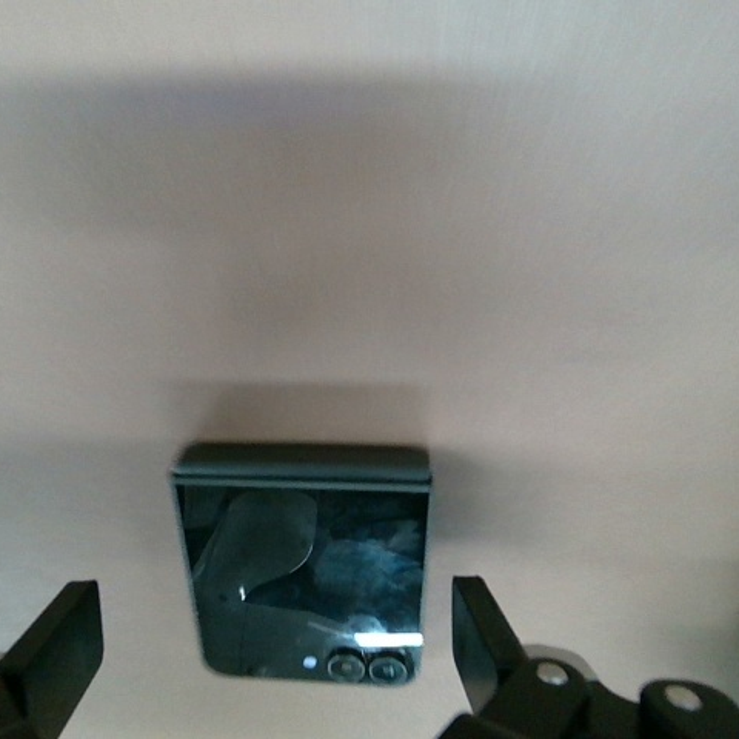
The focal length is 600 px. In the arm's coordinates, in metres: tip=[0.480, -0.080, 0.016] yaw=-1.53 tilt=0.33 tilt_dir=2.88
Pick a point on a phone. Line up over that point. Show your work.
Phone: pixel (302, 564)
Going straight down, the gripper lands at: (281, 567)
Gap right in the image ~ 0.006 m
Gap up in the image ~ 0.002 m
Image right, in the arm's axes = (cos(yaw), sin(yaw)) = (cos(-1.53), sin(-1.53)) = (0.041, -0.999)
Image up, in the arm's axes = (-sin(yaw), cos(yaw)) = (0.999, 0.041)
Move = gap right * image right + gap up * image up = 0.006 * (0.041, -0.999) + 0.002 * (0.999, 0.041) = (0.002, -0.006) m
Goal = tip + move = (0.480, -0.080) + (0.002, -0.006) = (0.482, -0.086) m
Length of the move = sqrt(0.002**2 + (-0.006)**2) = 0.006 m
Lined up before moving (within 0.02 m)? 0.006 < 0.02, so yes
